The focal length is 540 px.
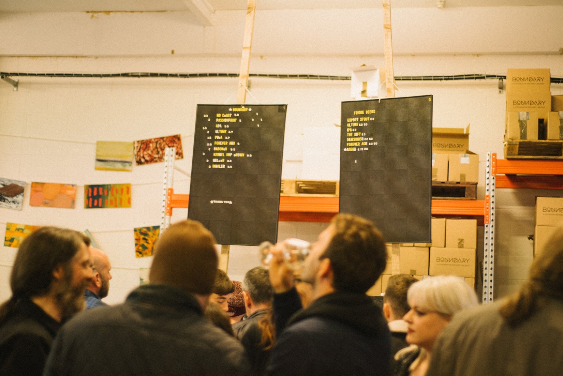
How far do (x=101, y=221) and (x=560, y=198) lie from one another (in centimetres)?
497

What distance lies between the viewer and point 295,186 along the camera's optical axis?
5.20 meters

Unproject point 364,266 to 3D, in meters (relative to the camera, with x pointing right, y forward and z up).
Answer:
(0.27, 1.72, -0.25)

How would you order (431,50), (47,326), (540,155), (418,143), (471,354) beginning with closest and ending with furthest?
(471,354) < (47,326) < (418,143) < (540,155) < (431,50)

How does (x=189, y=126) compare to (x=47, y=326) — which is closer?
(x=47, y=326)

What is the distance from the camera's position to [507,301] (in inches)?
57.4

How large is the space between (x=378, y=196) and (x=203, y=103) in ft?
9.93

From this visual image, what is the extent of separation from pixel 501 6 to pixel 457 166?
2.17 metres

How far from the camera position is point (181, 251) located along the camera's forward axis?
5.12 ft

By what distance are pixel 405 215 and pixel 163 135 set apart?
3.48 metres

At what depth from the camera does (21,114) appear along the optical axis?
686 cm

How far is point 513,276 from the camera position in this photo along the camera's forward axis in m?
5.52

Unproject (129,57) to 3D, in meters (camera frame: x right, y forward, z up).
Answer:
(-1.88, 6.71, 1.61)

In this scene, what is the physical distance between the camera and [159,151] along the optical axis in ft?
21.0

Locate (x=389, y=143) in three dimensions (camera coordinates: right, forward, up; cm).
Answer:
(86, 424, 35)

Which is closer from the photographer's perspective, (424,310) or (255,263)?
(424,310)

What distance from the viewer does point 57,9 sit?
6.81m

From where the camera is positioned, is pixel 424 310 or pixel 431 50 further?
pixel 431 50

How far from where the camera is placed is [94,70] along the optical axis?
6.77 m

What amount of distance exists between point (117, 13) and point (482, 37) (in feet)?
14.3

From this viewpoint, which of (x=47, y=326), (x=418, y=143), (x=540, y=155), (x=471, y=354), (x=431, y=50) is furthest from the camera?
(x=431, y=50)

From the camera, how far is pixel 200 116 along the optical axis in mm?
4789

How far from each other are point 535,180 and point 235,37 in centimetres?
371
